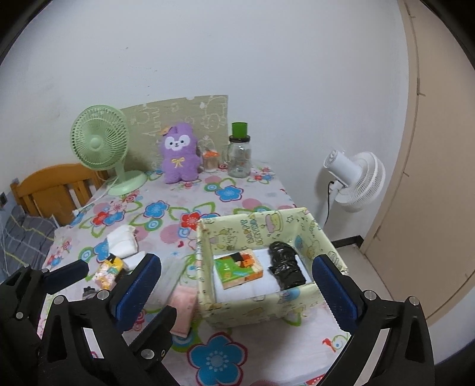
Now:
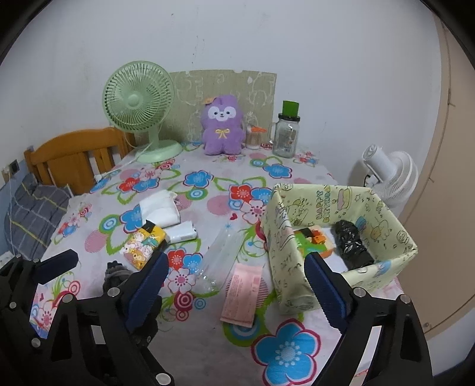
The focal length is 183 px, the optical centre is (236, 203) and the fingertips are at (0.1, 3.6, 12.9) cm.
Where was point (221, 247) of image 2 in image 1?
[166, 272]
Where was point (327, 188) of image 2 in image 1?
[252, 216]
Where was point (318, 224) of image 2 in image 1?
[250, 247]
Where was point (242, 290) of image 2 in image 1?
[179, 307]
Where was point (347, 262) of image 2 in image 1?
[279, 282]
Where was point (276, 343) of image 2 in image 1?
[207, 351]
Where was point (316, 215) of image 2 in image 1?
[246, 240]
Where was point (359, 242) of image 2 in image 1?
[293, 262]
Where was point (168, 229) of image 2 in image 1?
[127, 258]
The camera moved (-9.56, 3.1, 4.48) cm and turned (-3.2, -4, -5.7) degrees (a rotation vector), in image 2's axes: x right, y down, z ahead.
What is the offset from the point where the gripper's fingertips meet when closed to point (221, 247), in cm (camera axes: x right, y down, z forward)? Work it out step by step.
Same point in image 1: (166, 272)
Lens distortion: too large to triangulate
Estimated depth ~ 28.6 cm
Right of the camera = (x - centre x) * depth / focal length = (221 - 236) * 28.6 / 183 = -2.3 cm
Down from the camera = (y - centre y) * depth / focal length = (247 - 203) * 28.6 / 183 = 6.9 cm
Offset = (right, down, depth) - fingertips = (-2.3, 6.9, 28.6) - (0.1, 3.6, 12.9) = (-2.4, 3.3, 15.7) cm
Would the fingertips close on that exact spot? no
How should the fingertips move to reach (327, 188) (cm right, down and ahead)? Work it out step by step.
Same point in image 1: (252, 216)
Lens distortion: too large to triangulate
Estimated depth ~ 25.7 cm
Right of the camera ~ 14.2 cm
Down from the camera ~ -2.3 cm
Offset = (right, down, depth) - fingertips = (14.2, -2.3, 25.7) - (0.1, 3.6, 12.9) = (14.1, -5.9, 12.8) cm
Would the fingertips close on that exact spot? no
